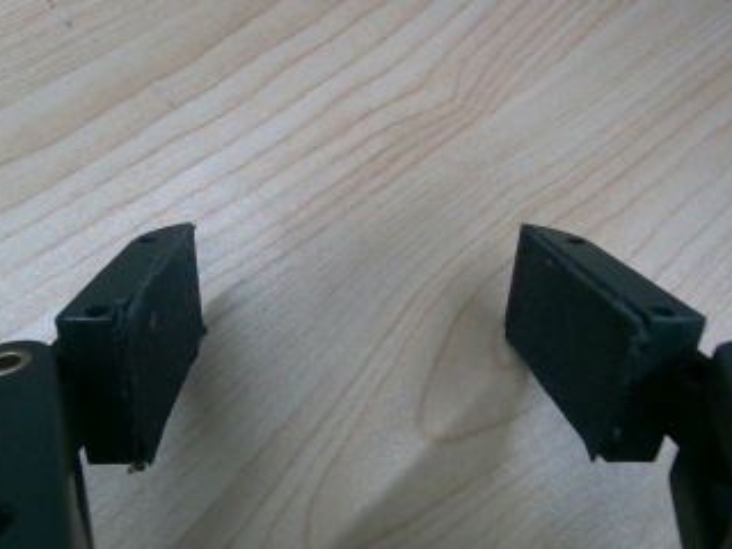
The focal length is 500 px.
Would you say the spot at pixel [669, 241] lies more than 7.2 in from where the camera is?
nope
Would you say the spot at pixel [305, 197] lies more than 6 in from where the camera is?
nope
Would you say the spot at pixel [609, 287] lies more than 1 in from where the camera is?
yep
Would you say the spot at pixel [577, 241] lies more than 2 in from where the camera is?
yep
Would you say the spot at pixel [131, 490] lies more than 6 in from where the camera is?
nope
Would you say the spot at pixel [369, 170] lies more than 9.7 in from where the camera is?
nope
